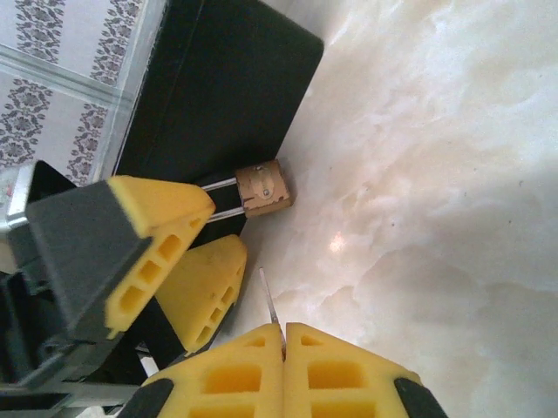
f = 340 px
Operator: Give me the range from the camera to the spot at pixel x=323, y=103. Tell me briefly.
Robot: About 18.4 cm.
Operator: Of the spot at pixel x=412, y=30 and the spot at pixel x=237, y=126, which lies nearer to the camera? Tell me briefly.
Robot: The spot at pixel x=412, y=30 is nearer.
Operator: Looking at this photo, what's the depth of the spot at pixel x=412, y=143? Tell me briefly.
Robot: Roughly 13.1 cm.
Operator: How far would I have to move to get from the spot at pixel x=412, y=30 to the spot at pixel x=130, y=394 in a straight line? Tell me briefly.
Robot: 19.9 cm or so.
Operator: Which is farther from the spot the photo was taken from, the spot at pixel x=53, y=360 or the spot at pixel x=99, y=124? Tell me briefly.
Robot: Probably the spot at pixel x=99, y=124.
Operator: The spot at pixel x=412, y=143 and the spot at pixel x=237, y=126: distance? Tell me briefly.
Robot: That's roughly 9.9 cm.
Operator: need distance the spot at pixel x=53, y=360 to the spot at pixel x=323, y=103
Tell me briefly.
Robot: Estimated: 16.2 cm.
